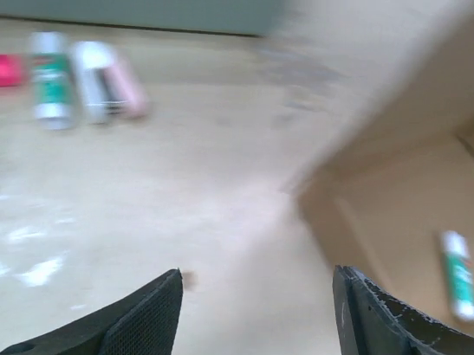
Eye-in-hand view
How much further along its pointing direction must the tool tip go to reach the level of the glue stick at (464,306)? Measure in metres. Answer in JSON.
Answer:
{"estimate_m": 0.085}
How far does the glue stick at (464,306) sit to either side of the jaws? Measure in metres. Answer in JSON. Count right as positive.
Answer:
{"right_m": 0.180}
